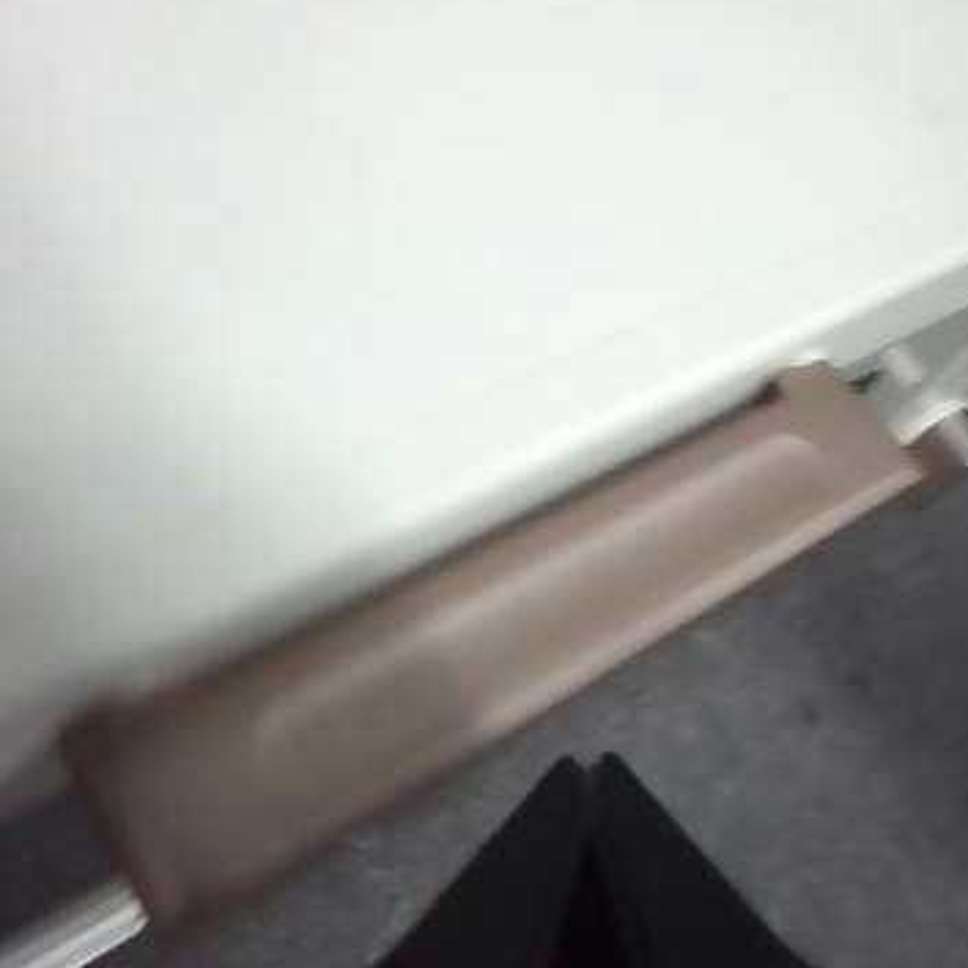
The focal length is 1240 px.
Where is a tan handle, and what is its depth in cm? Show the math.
Pixel: (492, 626)
Edges: (109, 835), (902, 445)
Apparent size = √((902 − 109)² + (835 − 445)²) = 884 px
Physical size ≈ 13.3 cm
Depth = focal length × physical size / apparent size = 1240 × 13.3 / 884 = 18.7 cm
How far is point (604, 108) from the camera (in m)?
0.203
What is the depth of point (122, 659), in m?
0.145
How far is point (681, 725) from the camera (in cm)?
38.9
